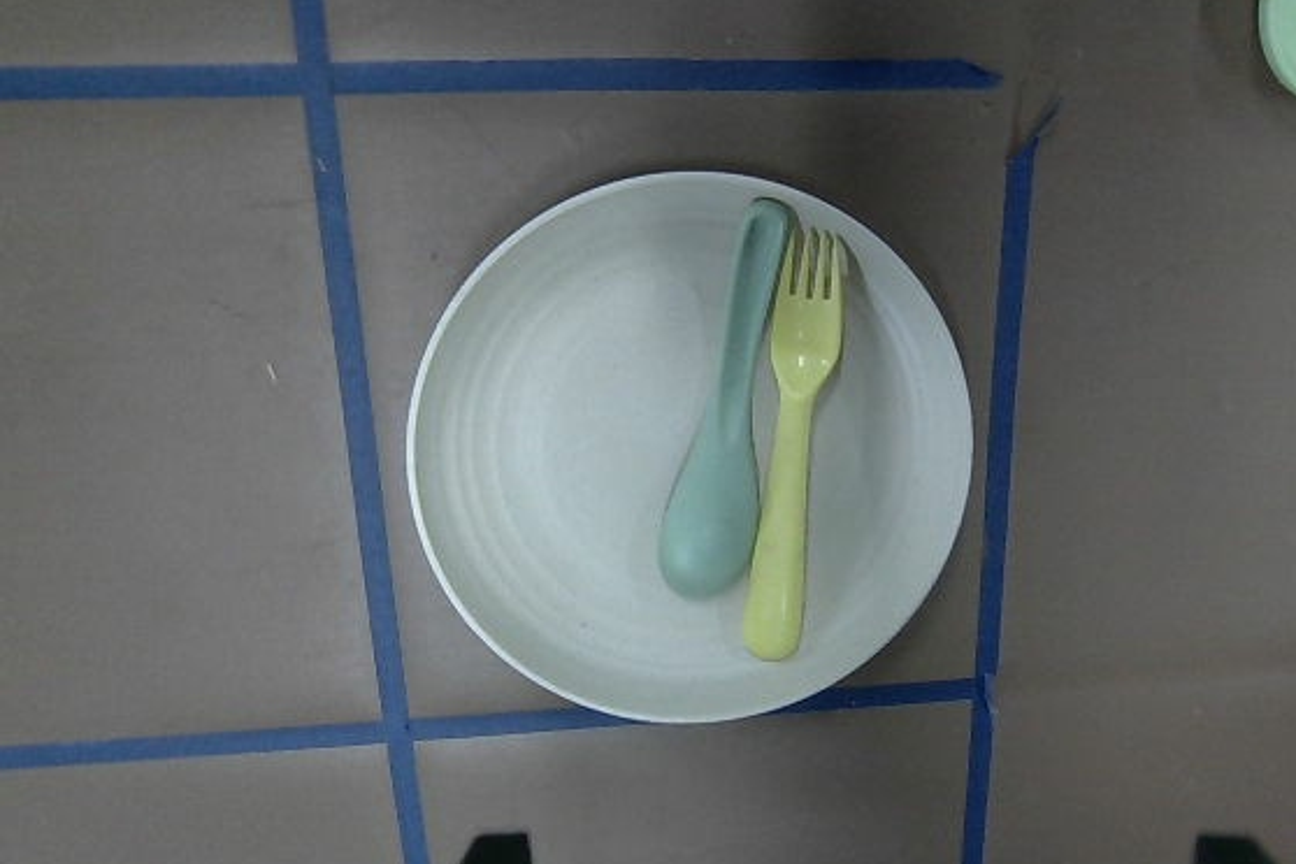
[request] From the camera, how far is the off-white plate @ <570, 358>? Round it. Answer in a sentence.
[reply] The range from the camera to the off-white plate @ <570, 358> is 39 cm.
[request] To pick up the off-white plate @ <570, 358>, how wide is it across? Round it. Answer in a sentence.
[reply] The breadth of the off-white plate @ <570, 358> is about 21 cm.
